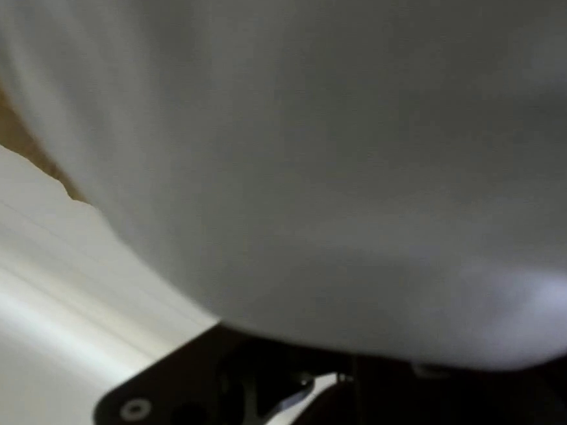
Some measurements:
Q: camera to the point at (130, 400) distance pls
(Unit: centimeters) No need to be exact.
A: I'd estimate 9 centimeters.
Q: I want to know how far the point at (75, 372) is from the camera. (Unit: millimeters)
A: About 1223 millimeters.
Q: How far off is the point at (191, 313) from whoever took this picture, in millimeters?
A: Around 1408 millimeters.
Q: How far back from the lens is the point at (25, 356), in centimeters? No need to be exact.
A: Depth: 119 centimeters.
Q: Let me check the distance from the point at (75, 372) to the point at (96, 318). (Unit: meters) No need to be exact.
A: Somewhere around 0.14 meters.
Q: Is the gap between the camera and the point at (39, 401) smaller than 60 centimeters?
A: no
